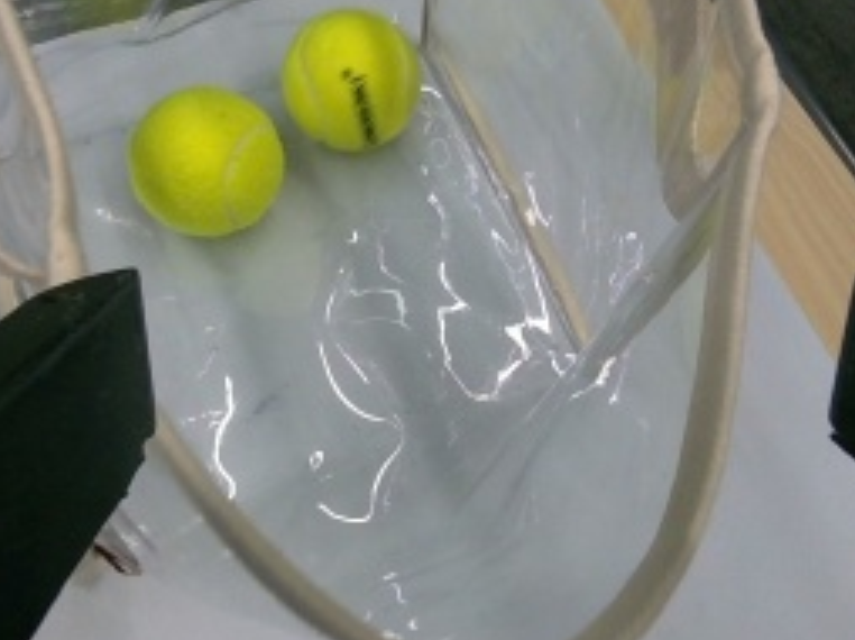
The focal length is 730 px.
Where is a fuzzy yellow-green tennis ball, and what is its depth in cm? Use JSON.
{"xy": [207, 146], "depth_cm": 30.4}
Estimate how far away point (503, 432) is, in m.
0.327
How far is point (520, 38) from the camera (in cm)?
42.3
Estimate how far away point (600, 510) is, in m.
0.317
